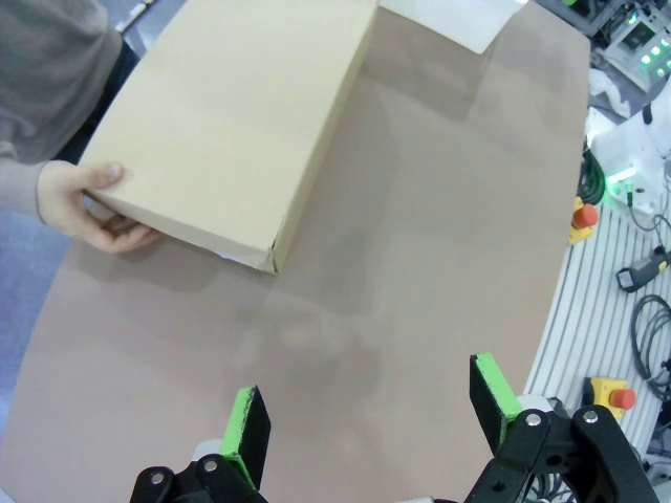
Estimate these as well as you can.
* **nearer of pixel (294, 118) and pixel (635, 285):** Pixel (294, 118)
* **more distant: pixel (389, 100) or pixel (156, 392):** Pixel (389, 100)
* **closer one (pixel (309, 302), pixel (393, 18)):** Pixel (309, 302)
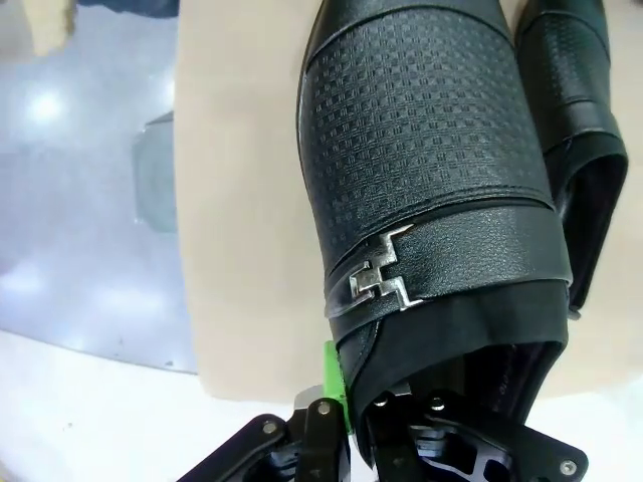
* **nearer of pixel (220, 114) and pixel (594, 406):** Pixel (220, 114)
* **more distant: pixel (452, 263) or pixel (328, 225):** Pixel (328, 225)
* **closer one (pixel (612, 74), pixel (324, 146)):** Pixel (324, 146)
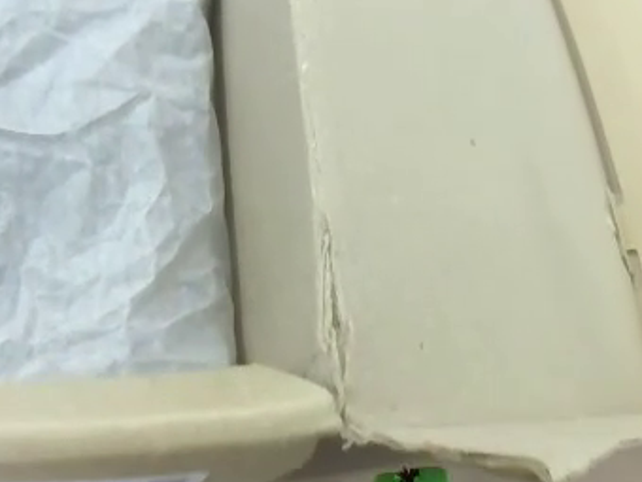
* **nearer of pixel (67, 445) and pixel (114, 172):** Pixel (67, 445)
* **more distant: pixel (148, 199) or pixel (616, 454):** Pixel (616, 454)
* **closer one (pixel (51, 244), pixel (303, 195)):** Pixel (303, 195)
